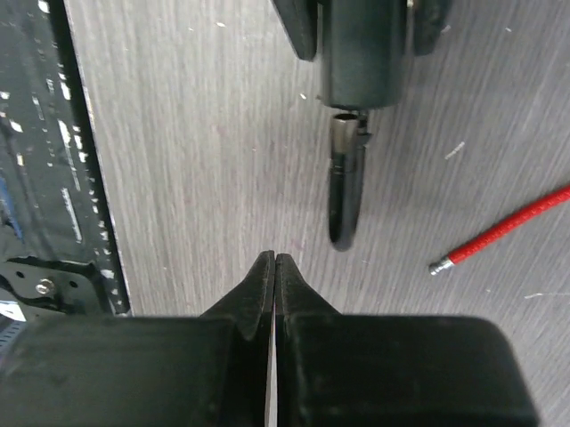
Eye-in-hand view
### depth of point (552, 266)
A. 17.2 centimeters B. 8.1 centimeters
A. 17.2 centimeters

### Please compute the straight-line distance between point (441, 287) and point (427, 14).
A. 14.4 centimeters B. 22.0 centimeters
A. 14.4 centimeters

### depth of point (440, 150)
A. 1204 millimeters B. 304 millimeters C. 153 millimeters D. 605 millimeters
C. 153 millimeters

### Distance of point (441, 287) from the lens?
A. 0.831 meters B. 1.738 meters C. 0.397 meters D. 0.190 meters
D. 0.190 meters

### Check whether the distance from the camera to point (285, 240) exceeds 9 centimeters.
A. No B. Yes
B. Yes

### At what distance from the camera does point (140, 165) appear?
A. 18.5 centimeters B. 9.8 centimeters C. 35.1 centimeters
A. 18.5 centimeters

